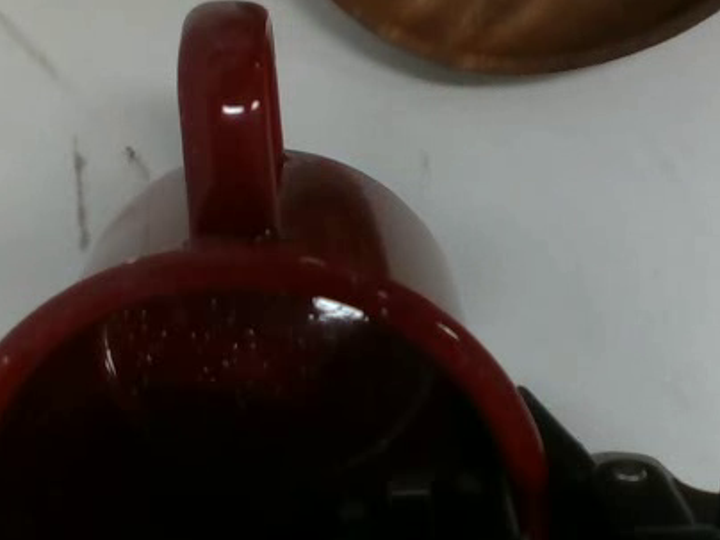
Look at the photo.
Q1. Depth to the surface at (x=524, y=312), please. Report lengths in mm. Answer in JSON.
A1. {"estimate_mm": 271}

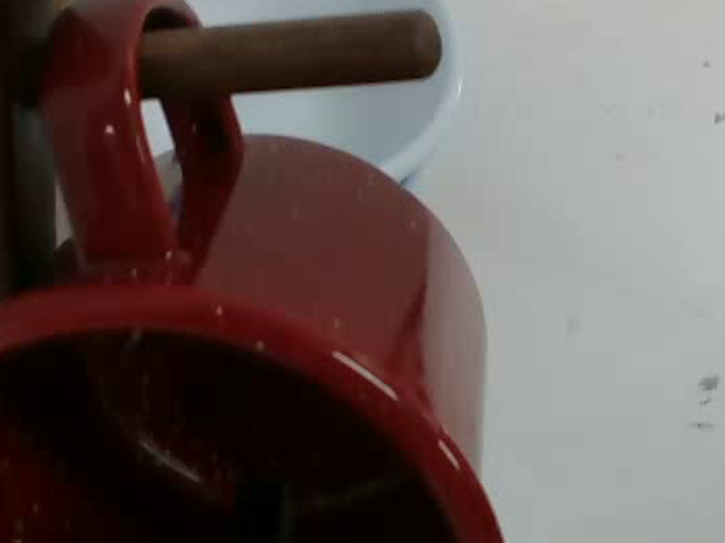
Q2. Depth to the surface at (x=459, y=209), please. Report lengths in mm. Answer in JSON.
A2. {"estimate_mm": 518}

